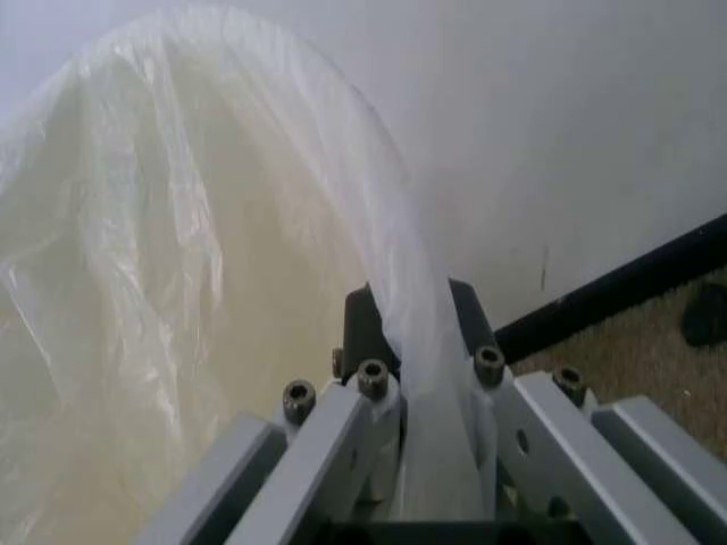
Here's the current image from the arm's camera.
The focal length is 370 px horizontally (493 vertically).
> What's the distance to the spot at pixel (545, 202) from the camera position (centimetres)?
About 38.0 cm.
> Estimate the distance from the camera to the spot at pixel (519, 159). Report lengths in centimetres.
35.8 cm from the camera.
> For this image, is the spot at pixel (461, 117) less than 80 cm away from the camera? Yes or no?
yes
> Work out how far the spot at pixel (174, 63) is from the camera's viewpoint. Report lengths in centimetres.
Maybe 14.3 cm.
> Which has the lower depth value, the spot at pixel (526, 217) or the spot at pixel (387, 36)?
Pretty sure it's the spot at pixel (387, 36).
